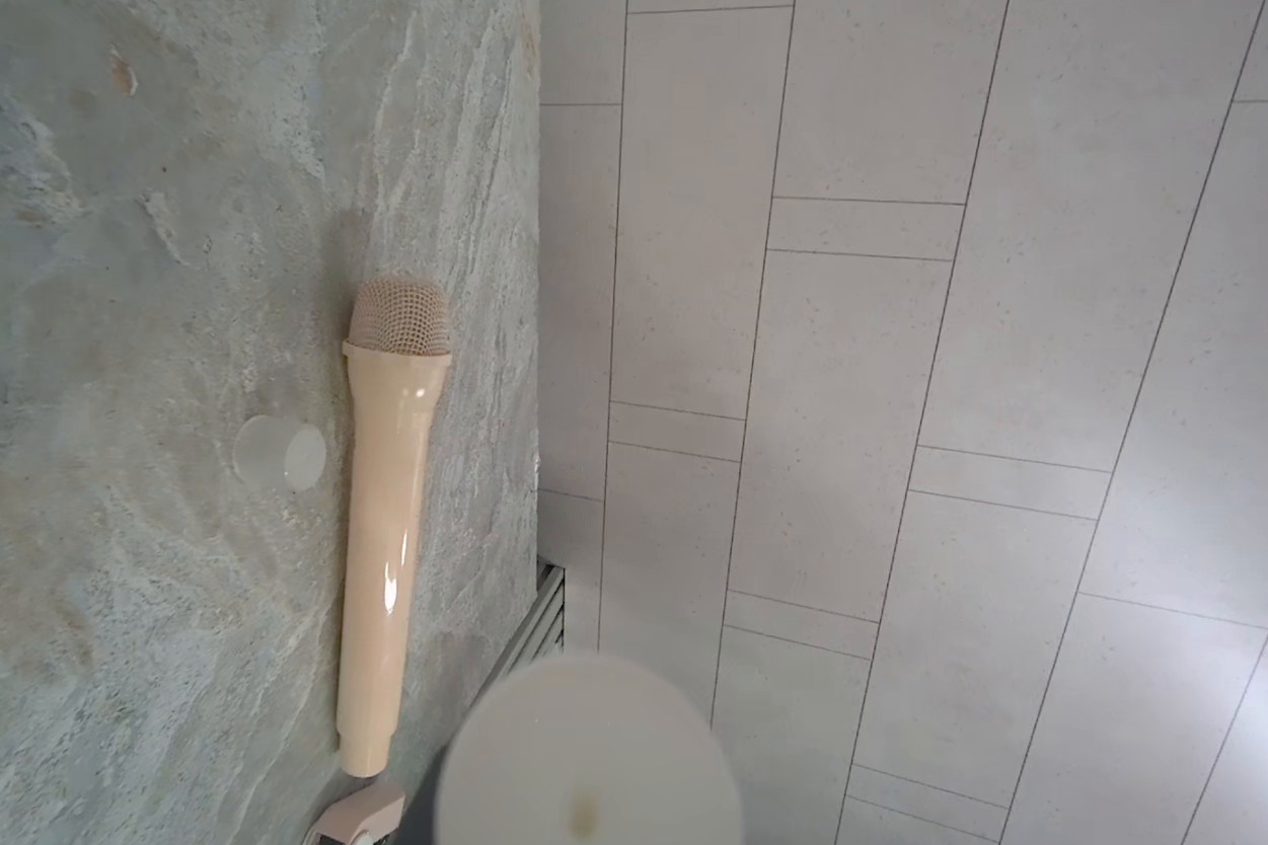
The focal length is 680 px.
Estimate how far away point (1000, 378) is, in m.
0.508
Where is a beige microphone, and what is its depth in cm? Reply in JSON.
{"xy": [396, 360], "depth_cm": 29.6}
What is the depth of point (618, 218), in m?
0.574
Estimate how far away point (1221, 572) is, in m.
0.495
